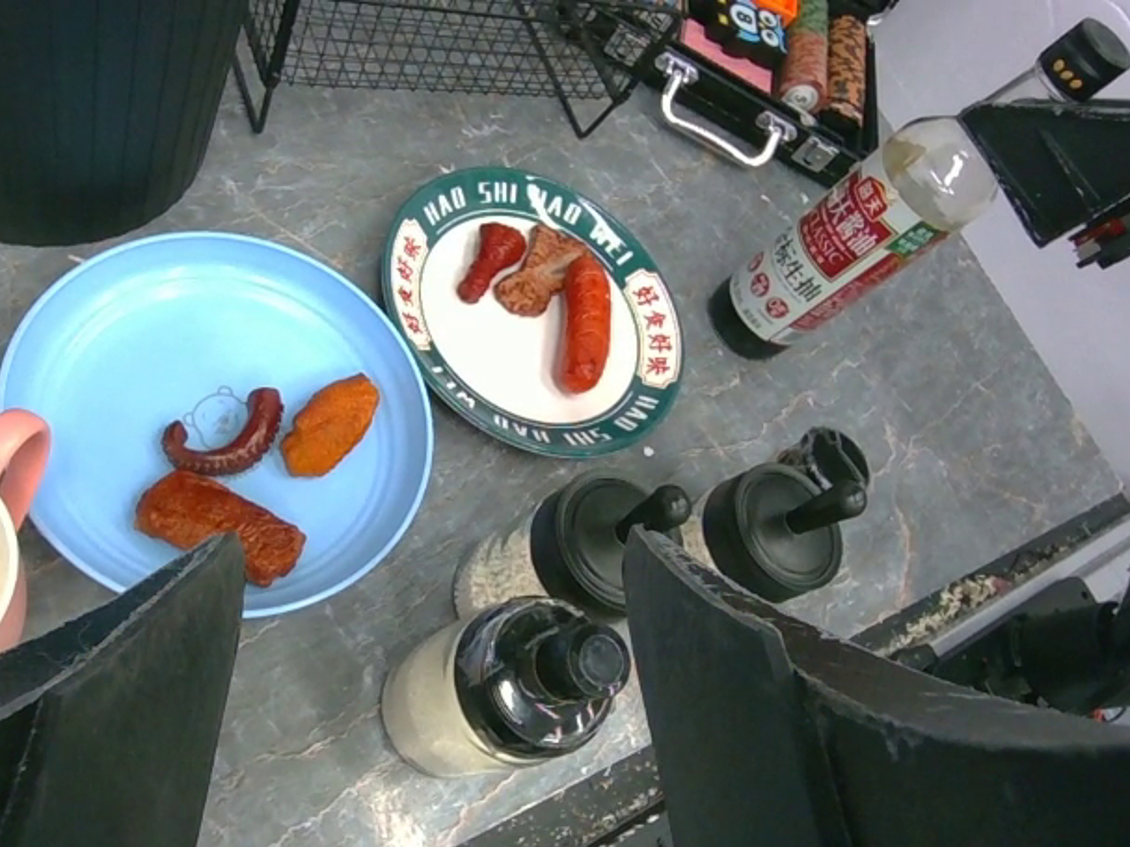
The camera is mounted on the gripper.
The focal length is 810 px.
[request] Is the pink handle farther from the left or right edge of the photo?
[reply] right
[request] To drag the shaker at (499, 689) away from the pink handle, should I pull it rightward in the picture?
[reply] yes
